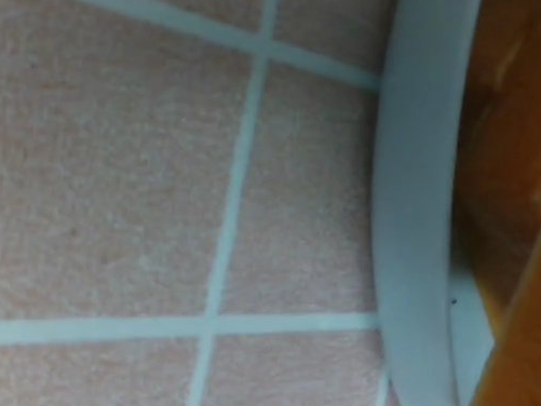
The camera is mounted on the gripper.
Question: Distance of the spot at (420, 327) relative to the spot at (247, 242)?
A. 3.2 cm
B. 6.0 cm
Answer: A

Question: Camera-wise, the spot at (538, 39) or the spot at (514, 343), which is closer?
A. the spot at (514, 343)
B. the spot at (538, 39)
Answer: A

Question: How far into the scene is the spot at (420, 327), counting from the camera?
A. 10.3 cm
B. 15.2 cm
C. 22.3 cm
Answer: B

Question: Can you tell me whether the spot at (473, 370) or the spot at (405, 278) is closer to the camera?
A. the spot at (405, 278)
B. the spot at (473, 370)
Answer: A

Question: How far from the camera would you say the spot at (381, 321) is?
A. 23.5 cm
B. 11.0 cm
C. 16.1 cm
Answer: C

